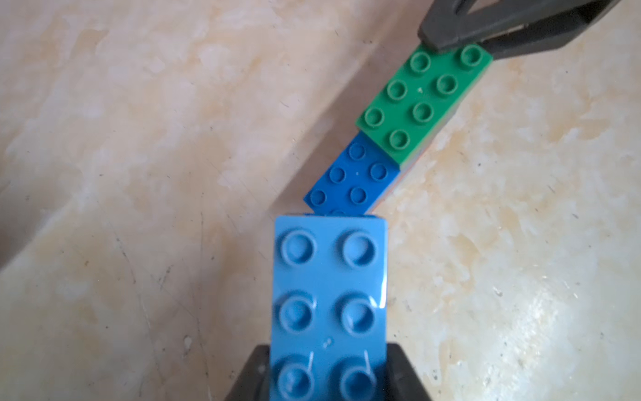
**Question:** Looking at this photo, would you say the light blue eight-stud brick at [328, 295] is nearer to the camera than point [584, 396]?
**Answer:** Yes

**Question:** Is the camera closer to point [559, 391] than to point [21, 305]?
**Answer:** Yes

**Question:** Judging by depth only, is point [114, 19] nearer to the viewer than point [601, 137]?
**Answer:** No

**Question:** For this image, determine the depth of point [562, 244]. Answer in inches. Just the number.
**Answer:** 8.2

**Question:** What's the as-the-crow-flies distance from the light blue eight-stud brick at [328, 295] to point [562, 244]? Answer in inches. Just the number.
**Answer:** 8.1

